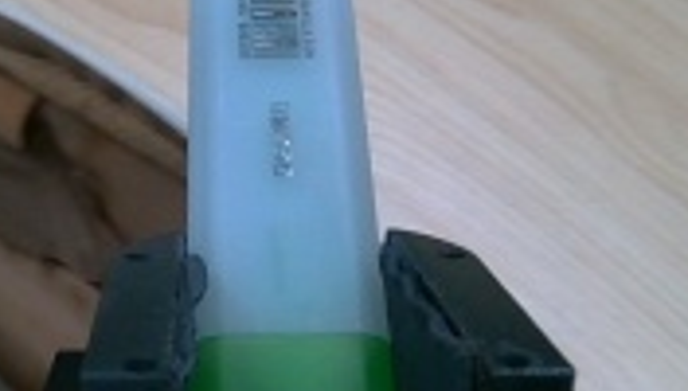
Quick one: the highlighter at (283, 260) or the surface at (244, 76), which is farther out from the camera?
surface at (244, 76)
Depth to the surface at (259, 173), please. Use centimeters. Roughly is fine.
10
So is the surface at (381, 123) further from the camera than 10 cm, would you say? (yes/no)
Yes.
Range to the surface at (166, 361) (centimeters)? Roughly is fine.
7
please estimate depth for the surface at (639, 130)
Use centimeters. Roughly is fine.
31
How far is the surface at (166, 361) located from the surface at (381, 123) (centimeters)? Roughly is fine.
24
